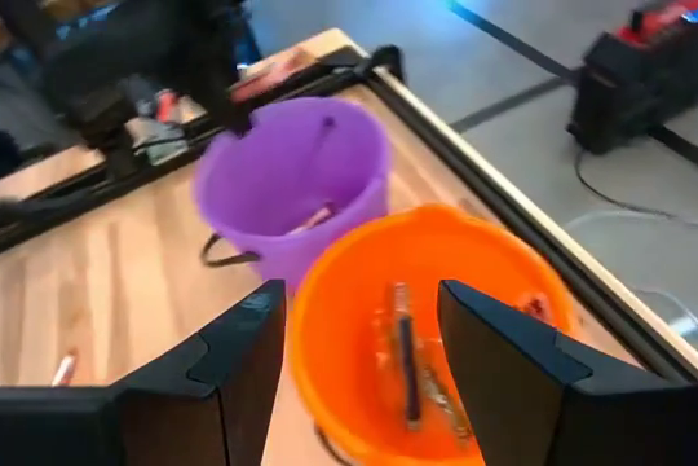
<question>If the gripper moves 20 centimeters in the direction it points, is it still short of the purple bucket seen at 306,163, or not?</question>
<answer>Yep</answer>
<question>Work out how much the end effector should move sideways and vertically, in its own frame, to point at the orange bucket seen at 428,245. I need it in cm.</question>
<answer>Right: 5.9 centimeters, down: 6.3 centimeters</answer>
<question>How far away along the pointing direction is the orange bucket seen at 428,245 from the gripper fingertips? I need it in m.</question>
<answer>0.190 meters</answer>
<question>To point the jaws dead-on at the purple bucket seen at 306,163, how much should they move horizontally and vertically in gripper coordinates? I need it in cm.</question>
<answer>Left: 4.0 centimeters, down: 4.0 centimeters</answer>
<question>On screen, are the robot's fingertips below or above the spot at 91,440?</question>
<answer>Above</answer>
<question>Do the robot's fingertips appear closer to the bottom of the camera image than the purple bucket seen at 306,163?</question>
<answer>Yep</answer>
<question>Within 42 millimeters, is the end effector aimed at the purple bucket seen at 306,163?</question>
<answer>Nope</answer>
